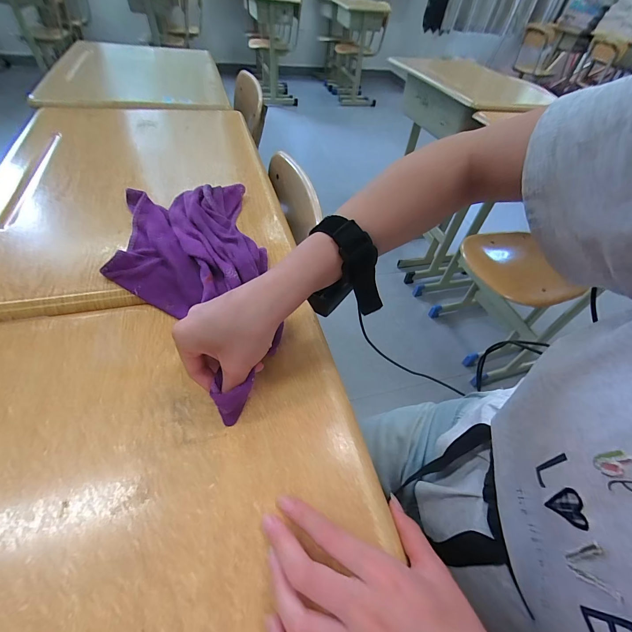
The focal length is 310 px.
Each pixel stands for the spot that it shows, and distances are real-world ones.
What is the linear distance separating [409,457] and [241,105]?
132.5 cm

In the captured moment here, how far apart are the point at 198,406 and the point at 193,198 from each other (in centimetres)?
27.7

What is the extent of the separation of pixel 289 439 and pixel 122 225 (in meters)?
0.35

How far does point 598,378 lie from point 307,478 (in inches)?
8.24

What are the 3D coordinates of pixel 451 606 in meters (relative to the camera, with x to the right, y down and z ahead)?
(0.079, 0.169, 0.180)

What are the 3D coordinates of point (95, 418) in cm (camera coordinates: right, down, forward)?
(-18.2, 8.5, 25.6)

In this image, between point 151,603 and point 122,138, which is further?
point 122,138

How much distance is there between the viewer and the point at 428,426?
0.46 meters

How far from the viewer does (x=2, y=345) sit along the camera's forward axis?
292mm

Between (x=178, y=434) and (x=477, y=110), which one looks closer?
(x=178, y=434)

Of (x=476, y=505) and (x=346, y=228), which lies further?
(x=476, y=505)

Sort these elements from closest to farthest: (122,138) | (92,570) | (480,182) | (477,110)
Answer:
(92,570) → (480,182) → (122,138) → (477,110)

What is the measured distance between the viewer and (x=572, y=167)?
0.19 m

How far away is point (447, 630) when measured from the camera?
0.17m

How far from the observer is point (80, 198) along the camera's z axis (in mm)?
441

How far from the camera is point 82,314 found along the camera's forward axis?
324 millimetres

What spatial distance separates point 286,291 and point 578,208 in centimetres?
19.6

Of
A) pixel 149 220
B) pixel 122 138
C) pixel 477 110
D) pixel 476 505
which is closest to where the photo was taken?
pixel 476 505

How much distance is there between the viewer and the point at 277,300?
0.23m

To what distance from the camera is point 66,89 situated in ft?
2.33

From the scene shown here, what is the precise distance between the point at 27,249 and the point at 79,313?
0.12m

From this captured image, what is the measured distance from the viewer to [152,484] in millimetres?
228

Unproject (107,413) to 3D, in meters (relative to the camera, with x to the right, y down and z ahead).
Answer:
(-0.174, 0.082, 0.259)
